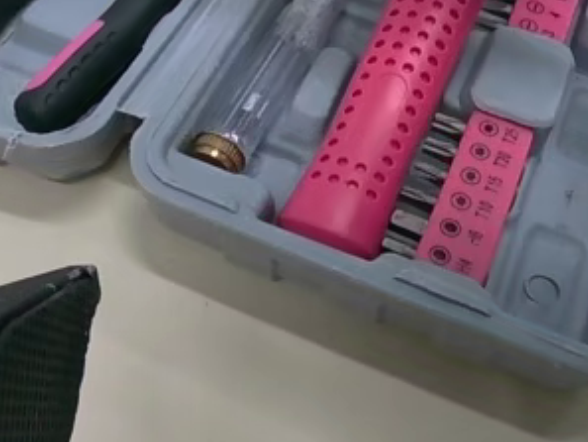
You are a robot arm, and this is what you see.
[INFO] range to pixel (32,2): 0.21 meters
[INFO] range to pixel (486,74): 0.19 meters
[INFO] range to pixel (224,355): 0.16 meters
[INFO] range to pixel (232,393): 0.16 meters
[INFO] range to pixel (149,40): 0.20 meters
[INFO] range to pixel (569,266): 0.17 meters
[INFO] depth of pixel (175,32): 0.20 meters
